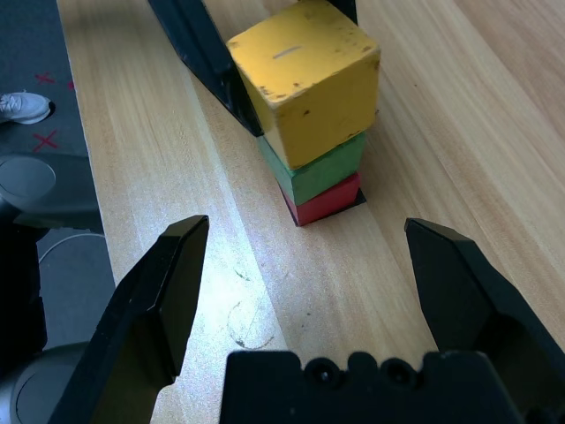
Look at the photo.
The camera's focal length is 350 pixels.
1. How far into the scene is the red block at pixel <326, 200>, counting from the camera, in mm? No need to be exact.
Somewhere near 205 millimetres.
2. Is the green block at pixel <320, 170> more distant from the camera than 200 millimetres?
No.
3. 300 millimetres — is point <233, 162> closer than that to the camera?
Yes.
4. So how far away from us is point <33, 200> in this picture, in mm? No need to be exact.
Around 396 millimetres.
